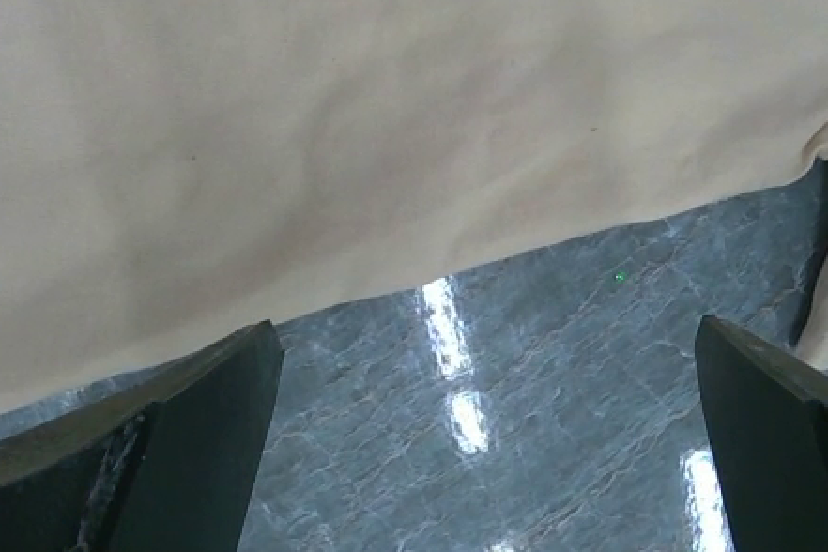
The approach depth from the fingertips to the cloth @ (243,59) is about 3 inches.
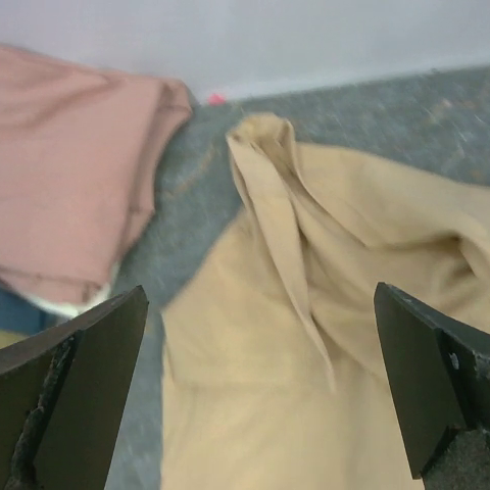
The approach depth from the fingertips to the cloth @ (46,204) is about 8 inches.
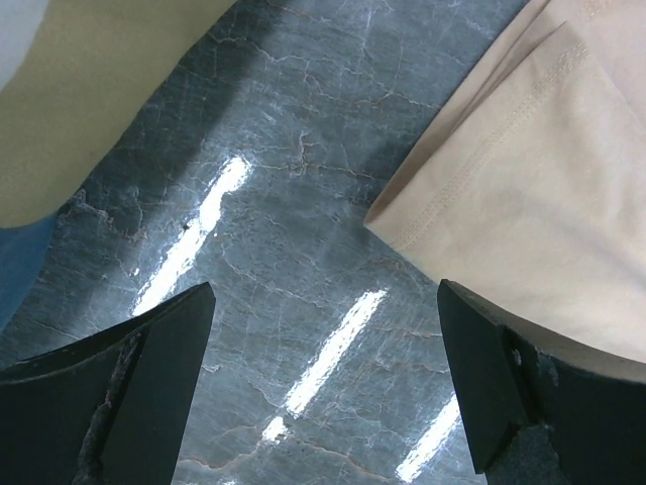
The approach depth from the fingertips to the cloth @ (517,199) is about 3 inches.
